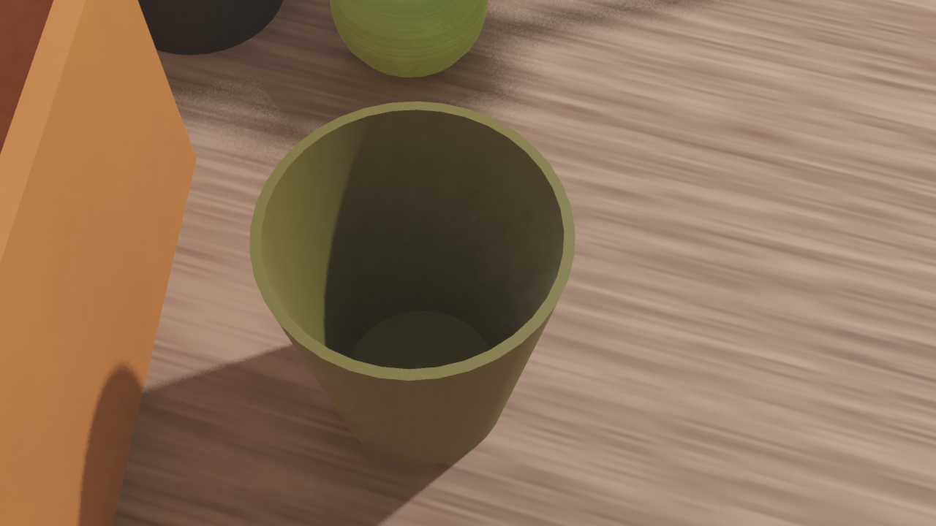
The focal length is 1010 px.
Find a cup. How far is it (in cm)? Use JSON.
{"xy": [414, 269], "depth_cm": 35.0}
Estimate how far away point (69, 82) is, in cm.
28.0
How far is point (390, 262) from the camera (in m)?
0.34
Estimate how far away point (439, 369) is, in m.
0.25
